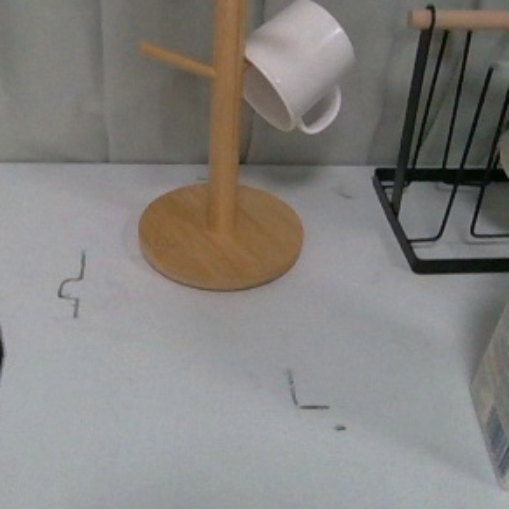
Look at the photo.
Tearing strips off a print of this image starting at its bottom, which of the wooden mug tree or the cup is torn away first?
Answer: the wooden mug tree
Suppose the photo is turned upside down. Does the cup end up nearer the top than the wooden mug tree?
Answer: no
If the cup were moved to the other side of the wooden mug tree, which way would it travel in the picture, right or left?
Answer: left
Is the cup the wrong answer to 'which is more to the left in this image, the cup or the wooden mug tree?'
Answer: yes
